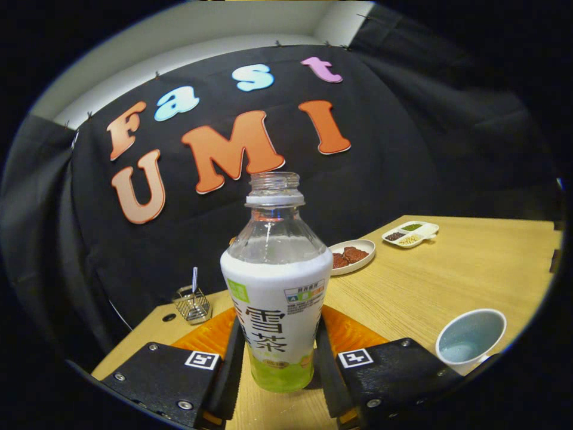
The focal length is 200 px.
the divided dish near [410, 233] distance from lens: 0.530 metres
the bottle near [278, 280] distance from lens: 0.078 metres
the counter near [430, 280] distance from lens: 0.292 metres
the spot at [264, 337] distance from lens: 0.090 metres
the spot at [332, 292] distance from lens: 0.397 metres
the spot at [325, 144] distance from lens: 0.732 metres
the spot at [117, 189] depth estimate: 0.604 metres
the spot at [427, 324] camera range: 0.187 metres
